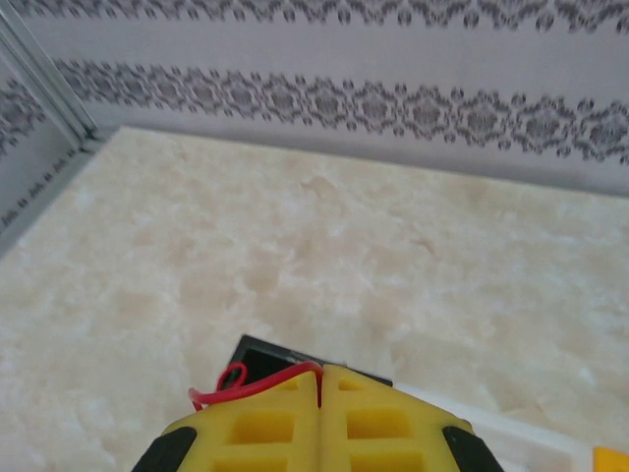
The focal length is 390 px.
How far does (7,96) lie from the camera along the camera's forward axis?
1.846 feet

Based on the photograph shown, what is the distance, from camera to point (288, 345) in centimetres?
37.5

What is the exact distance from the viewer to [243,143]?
1.845 ft

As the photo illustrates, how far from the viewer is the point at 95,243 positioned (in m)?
0.489

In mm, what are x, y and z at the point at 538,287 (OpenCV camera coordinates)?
(217, 46, 373)

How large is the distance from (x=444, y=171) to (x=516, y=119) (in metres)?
0.103

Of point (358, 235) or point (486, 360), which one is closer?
point (486, 360)

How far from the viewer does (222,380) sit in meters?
0.278

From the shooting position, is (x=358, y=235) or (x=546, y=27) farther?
(x=358, y=235)

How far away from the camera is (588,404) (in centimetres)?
31.0

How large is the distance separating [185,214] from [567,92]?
1.449ft

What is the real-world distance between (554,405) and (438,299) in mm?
126

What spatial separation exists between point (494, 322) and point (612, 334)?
9.8cm

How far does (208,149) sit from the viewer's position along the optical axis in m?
0.564

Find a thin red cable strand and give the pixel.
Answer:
[241, 380]

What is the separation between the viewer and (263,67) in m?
0.461

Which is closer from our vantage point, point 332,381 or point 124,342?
point 332,381

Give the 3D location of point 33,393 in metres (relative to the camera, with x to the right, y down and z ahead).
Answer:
(-0.280, 0.153, 0.382)
